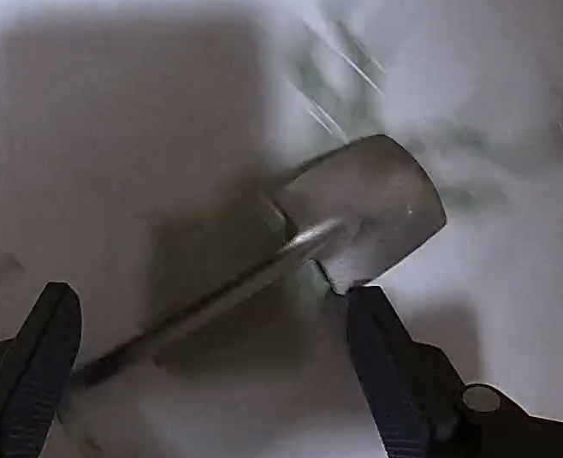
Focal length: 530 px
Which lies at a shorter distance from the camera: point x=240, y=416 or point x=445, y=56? Point x=240, y=416.
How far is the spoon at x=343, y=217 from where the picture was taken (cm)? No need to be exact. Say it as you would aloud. Fourteen centimetres.
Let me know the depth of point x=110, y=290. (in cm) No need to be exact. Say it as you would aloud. Thirteen centimetres.
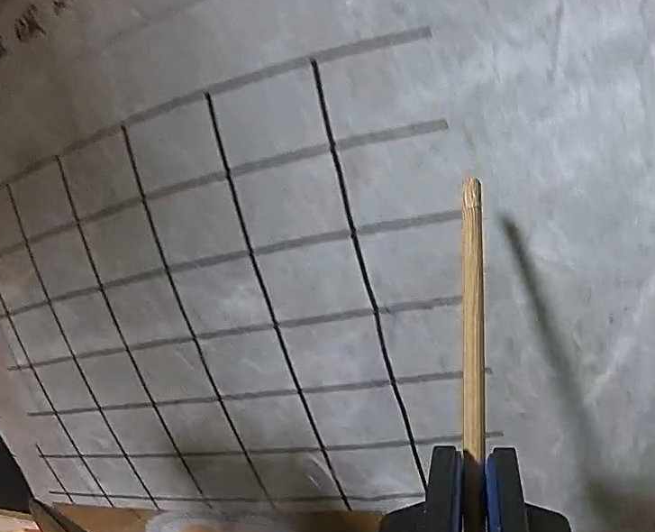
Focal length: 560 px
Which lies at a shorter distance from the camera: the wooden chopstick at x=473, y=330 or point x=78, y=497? The wooden chopstick at x=473, y=330.
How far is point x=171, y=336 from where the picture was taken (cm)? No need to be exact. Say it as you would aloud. Twenty-three centimetres.
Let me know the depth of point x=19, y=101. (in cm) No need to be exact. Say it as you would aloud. Twenty-one centimetres.
